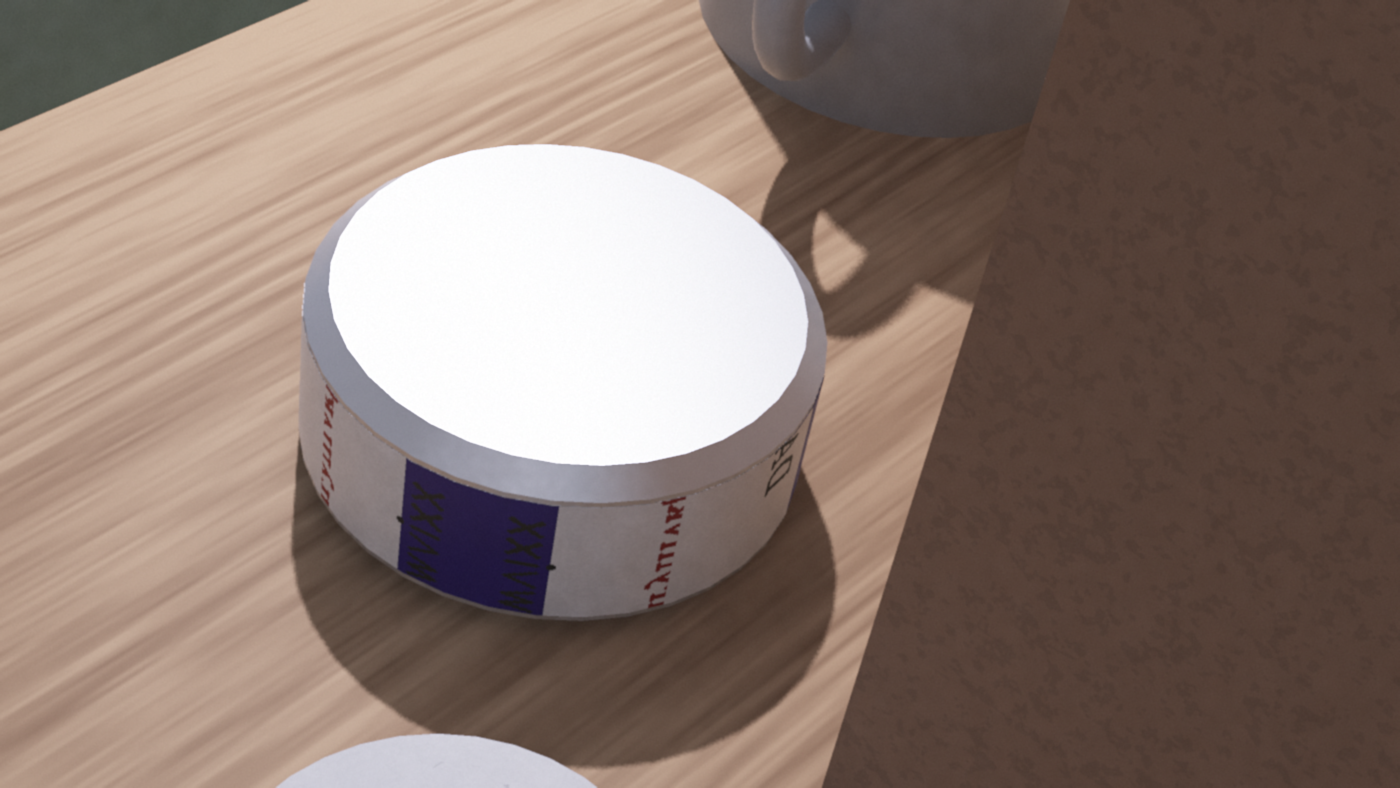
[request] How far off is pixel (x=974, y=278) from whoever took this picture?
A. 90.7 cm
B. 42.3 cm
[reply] B
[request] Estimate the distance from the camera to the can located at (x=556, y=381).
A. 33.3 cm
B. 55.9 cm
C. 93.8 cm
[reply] A
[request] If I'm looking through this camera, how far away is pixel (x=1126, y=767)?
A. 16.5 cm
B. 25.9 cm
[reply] B
